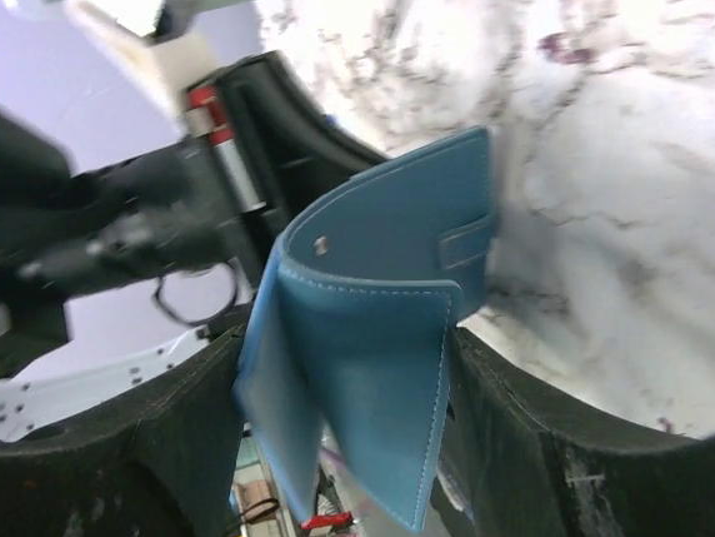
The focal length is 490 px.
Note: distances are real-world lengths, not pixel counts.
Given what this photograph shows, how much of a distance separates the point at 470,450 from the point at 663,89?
4.31 inches

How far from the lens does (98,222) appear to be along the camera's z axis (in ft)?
0.688

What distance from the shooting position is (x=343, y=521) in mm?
939

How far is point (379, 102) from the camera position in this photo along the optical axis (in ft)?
1.032

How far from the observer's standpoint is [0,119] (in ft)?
0.569

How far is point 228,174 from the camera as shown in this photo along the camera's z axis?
0.618ft

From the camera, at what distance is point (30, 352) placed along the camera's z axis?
244 millimetres

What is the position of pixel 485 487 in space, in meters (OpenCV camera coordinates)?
(0.027, 0.046, 0.102)

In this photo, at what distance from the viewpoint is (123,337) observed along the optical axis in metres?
0.738

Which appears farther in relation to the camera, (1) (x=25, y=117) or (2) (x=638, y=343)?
(1) (x=25, y=117)

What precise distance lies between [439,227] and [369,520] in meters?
0.705

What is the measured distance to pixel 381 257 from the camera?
18.9 centimetres

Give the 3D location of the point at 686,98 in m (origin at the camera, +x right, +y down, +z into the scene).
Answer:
(0.086, -0.045, 0.125)

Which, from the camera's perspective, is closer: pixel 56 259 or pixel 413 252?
pixel 413 252

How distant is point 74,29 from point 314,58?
1.129 feet

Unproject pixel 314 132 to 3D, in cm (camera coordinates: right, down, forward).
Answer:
(-1.7, -5.5, 19.9)

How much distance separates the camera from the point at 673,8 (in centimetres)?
12.3

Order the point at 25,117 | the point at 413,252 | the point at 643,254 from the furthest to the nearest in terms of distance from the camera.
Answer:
the point at 25,117 → the point at 413,252 → the point at 643,254

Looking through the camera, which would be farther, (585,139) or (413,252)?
(413,252)

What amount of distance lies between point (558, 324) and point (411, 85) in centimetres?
15.0

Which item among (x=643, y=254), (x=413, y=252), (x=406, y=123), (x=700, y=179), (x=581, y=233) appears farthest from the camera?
(x=406, y=123)

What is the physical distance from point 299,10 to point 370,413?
0.385 metres

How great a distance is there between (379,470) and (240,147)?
0.126 meters
